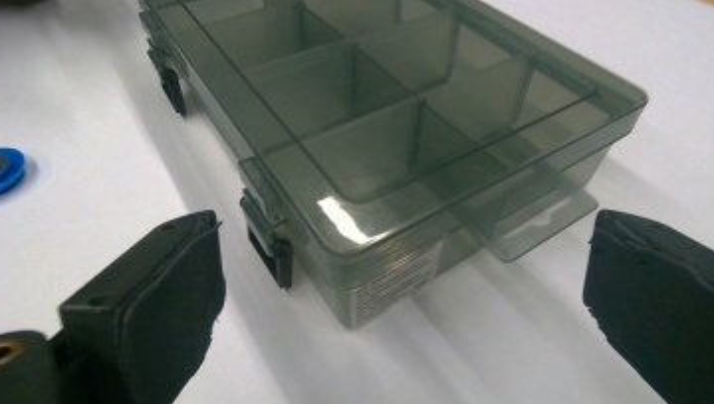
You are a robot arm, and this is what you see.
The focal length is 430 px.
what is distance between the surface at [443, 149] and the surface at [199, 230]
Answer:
8.7 cm
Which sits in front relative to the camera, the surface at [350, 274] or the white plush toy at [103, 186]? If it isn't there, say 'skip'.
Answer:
skip
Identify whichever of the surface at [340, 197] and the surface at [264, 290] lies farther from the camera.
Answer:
The surface at [264, 290]
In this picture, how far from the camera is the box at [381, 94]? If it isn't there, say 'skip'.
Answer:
18.3 cm
